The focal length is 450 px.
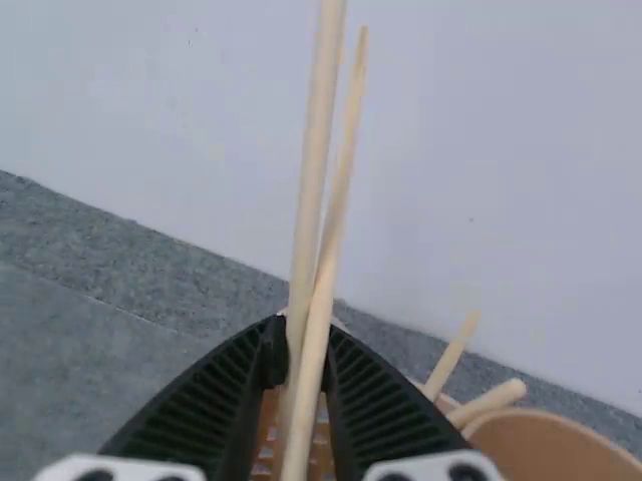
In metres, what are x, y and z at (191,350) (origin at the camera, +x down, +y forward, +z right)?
(0.078, 0.325, -0.100)

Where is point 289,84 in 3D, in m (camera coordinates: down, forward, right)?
(-0.125, 0.361, -0.033)

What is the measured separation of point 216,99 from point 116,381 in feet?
0.752

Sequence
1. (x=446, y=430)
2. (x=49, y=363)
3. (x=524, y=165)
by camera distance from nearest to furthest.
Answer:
(x=446, y=430)
(x=49, y=363)
(x=524, y=165)

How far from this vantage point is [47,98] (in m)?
0.405

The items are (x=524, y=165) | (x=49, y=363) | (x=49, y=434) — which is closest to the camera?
(x=49, y=434)

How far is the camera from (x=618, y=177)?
35.6 cm

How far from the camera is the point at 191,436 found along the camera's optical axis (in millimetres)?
83

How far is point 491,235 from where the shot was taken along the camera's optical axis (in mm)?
400

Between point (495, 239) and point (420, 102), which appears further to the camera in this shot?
point (495, 239)

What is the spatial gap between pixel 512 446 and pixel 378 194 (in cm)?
27.6

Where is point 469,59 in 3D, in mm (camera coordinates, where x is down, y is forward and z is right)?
(-131, 328, 100)

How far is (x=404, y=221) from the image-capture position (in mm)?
407

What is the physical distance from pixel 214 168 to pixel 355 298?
7.13 inches

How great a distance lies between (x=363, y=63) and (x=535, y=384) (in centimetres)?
32.6

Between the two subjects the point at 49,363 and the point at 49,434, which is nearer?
the point at 49,434

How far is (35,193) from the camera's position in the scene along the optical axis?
401 mm

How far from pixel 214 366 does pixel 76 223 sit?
351 millimetres

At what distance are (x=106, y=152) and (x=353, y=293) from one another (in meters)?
0.269

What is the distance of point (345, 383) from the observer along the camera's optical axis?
98mm

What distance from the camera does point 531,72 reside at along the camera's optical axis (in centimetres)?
32.6

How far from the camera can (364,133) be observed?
371 millimetres

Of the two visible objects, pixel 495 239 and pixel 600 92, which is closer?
pixel 600 92
